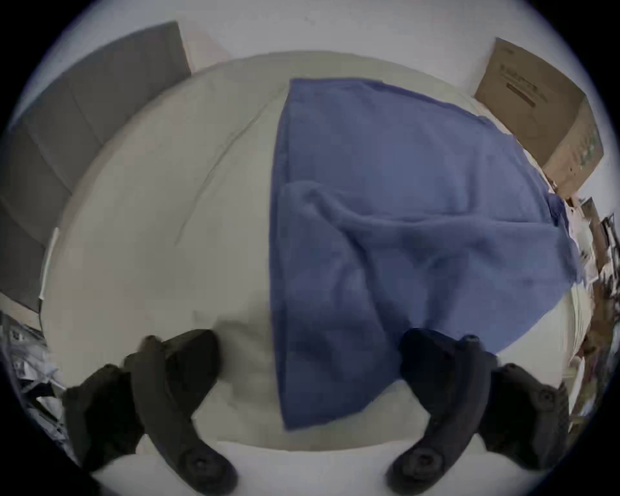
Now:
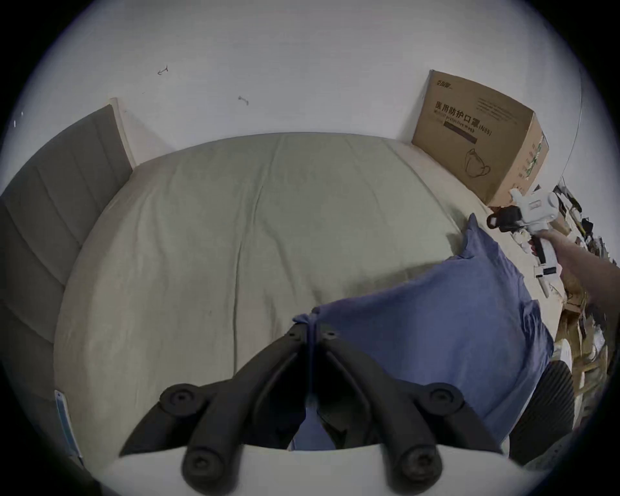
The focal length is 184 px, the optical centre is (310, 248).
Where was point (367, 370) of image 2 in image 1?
on the gripper
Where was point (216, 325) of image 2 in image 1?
[246, 101]
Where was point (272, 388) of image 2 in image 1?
on the gripper
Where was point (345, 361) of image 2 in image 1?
on the gripper
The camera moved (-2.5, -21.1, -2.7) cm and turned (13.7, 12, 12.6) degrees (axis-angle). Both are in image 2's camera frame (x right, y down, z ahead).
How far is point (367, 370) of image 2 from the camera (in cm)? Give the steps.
In image 1: it moves with the camera, so can't triangulate
Estimated depth: about 6.2 cm
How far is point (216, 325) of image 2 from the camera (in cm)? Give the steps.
In image 1: (246, 101)
Lens distortion: too large to triangulate
Estimated depth: about 20.6 cm
